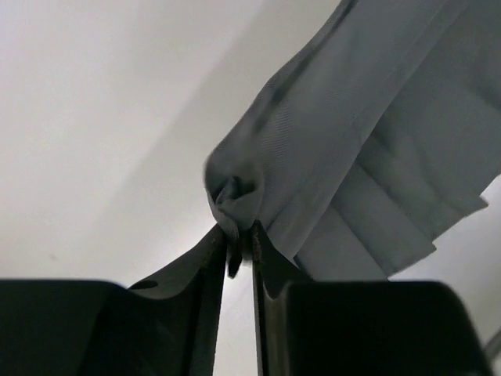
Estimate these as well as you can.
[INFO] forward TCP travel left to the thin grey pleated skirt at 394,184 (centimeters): 10
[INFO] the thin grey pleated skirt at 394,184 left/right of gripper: right
